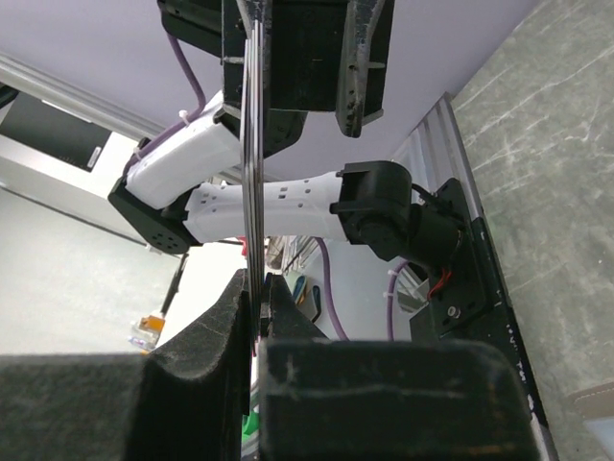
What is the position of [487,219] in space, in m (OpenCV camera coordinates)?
(0.196, -0.012, 0.465)

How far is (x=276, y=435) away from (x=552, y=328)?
1.227 feet

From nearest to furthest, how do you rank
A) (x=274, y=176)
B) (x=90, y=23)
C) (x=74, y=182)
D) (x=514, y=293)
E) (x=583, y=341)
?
1. (x=583, y=341)
2. (x=514, y=293)
3. (x=90, y=23)
4. (x=274, y=176)
5. (x=74, y=182)

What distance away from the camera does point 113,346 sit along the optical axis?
2692 millimetres

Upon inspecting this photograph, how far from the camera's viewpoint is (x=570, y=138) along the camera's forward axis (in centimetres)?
40.4

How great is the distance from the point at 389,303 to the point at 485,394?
53.5 centimetres

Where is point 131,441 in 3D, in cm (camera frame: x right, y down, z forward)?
(-1.3, 1.6, 3.0)

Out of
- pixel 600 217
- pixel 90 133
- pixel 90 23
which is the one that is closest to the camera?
pixel 600 217

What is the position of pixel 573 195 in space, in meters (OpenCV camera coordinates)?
(0.231, -0.030, 0.375)

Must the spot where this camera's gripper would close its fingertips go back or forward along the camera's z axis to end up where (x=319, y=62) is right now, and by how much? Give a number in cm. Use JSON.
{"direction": "forward", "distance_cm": 5.5}

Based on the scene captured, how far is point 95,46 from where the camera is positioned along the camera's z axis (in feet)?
2.133

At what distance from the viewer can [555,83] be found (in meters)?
0.453

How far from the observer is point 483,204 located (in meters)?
0.482

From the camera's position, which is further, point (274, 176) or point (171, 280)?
point (171, 280)

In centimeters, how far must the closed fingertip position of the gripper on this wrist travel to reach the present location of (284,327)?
5.9

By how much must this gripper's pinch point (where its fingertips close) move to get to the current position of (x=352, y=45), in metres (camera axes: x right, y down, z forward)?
(0.032, -0.085, 0.003)

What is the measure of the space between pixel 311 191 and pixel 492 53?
0.378 metres

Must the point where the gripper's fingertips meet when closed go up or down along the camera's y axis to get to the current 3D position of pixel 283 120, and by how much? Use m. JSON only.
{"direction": "up", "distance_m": 0.103}

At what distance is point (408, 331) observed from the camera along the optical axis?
0.501 metres

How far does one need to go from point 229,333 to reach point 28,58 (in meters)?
0.807

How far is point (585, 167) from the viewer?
37.6cm

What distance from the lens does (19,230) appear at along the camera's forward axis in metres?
2.872

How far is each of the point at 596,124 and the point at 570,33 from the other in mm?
147

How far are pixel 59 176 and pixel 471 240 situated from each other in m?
3.317

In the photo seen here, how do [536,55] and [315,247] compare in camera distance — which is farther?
[315,247]

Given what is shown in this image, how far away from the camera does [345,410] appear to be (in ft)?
0.100

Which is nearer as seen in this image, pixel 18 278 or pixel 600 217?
pixel 600 217
